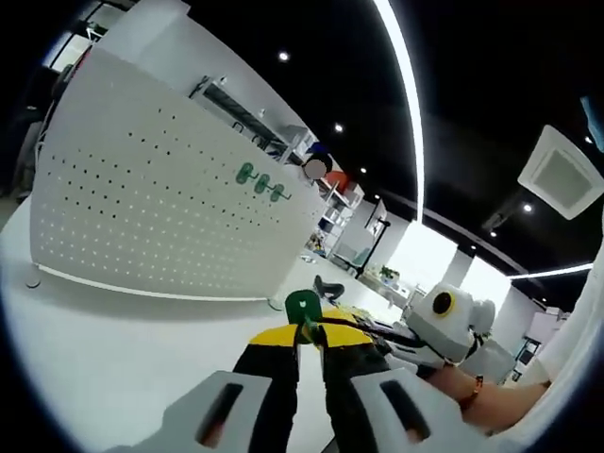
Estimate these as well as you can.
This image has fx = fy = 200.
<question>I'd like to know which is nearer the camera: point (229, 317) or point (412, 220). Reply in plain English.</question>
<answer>Point (229, 317) is the nearer one.</answer>
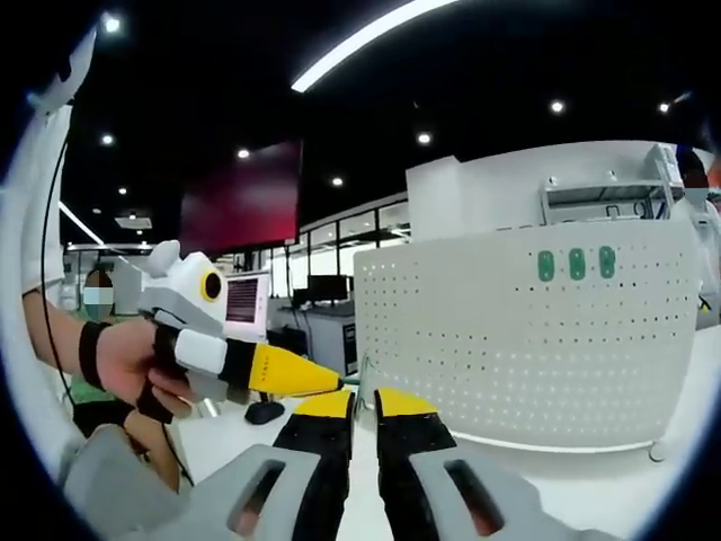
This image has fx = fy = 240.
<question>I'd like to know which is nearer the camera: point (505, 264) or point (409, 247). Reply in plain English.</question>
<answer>Point (505, 264) is the nearer one.</answer>
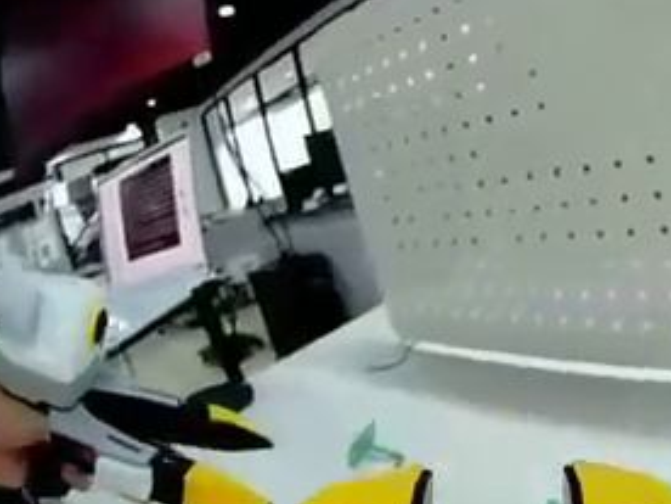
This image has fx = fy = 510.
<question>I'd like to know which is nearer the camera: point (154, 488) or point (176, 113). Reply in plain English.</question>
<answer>Point (154, 488) is the nearer one.</answer>
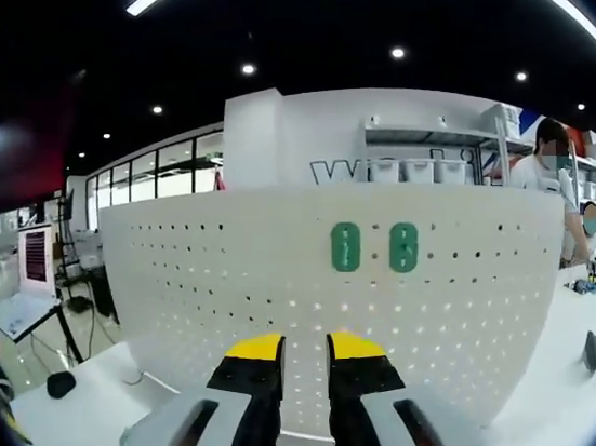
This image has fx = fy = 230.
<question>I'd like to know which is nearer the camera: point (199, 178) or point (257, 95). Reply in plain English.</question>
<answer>Point (257, 95) is the nearer one.</answer>
